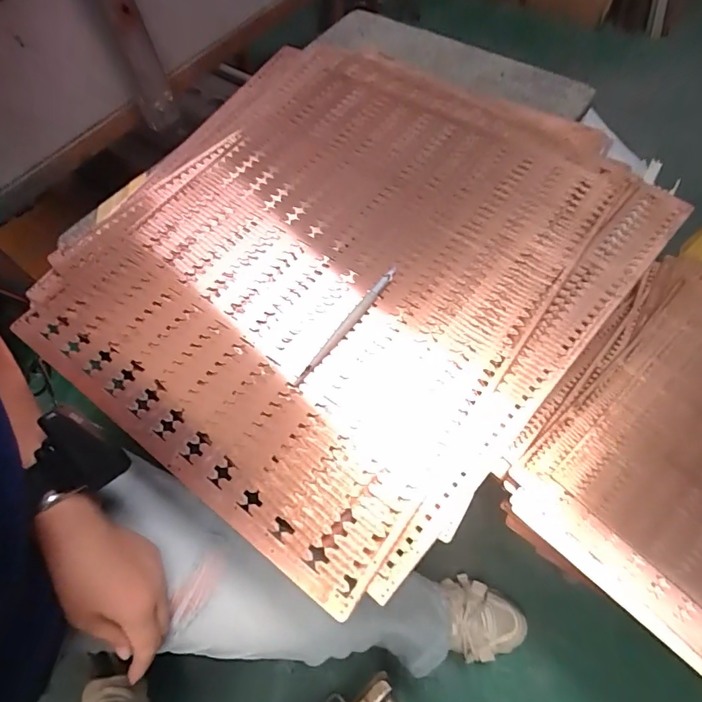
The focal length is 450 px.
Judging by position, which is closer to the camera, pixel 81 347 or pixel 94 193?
pixel 81 347

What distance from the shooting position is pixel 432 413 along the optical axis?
36.5cm

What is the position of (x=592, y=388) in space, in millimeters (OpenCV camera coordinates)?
(348, 54, 642)

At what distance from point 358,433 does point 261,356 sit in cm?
11.3

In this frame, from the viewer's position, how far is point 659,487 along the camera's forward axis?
0.575 meters

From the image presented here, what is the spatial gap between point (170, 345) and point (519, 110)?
50.1cm

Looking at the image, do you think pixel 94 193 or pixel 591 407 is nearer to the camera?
pixel 591 407

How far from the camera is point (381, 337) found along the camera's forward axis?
0.406m

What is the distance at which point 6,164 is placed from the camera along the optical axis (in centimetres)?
46.1

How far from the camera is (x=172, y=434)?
1.215ft

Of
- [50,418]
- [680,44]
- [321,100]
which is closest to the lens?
[50,418]

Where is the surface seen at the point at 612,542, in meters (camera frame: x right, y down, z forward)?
(0.318, 0.233, 0.543)

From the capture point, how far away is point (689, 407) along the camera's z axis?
0.616m

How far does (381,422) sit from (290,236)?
8.73 inches

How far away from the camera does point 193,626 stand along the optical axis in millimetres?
397

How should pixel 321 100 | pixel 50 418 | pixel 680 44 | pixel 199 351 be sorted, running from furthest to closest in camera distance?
pixel 680 44, pixel 321 100, pixel 199 351, pixel 50 418

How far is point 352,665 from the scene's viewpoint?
754 millimetres

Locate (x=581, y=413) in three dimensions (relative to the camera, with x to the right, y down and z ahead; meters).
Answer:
(0.320, 0.088, 0.620)

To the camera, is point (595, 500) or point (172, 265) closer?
point (172, 265)

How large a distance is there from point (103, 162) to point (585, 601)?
114.8 cm

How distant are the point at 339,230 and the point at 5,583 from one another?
38.4cm

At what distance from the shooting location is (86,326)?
425 mm

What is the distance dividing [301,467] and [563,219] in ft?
1.165
